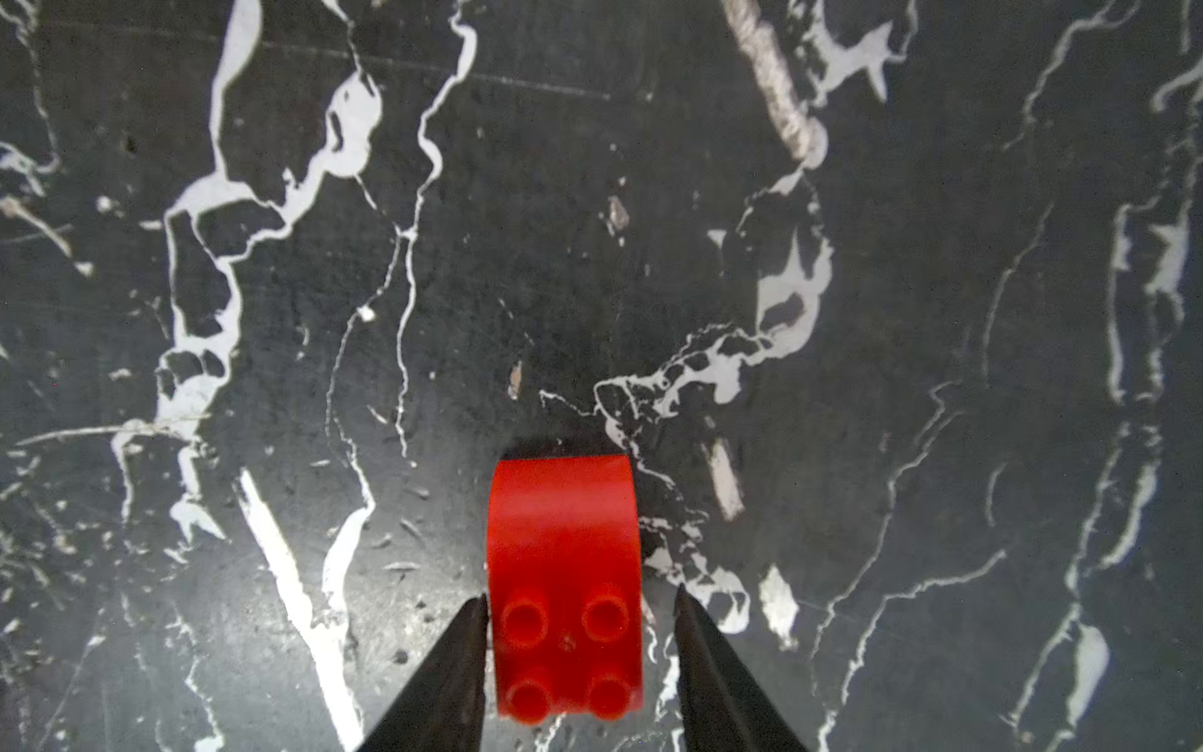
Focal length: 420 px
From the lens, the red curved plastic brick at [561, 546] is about 9 centimetres away.
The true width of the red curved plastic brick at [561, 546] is 3 centimetres.
